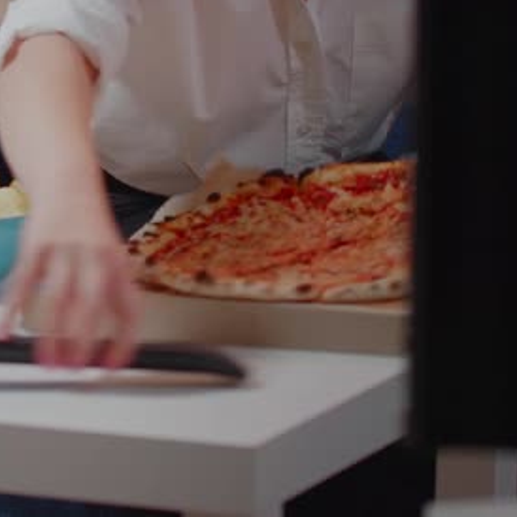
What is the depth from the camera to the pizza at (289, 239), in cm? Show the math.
Opposite edges: (129, 240), (412, 226)
Real size across the line of sight ≈ 23.5 cm
Size in the image = sqrt((412 - 129)^2 + (240 - 226)^2) = 283 px
Focal length ≈ 3040 px
Depth = focal length * real size / size in the image = 3040 * 23.5 / 283 = 252.4 cm
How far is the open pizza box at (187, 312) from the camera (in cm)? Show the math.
Opposite edges: (24, 309), (406, 336)
Real size across the line of sight ≈ 29.5 cm
Size in the image = sqrt((406 - 24)^2 + (336 - 309)^2) = 383 px
Depth = focal length * real size / size in the image = 3040 * 29.5 / 383 = 234.2 cm
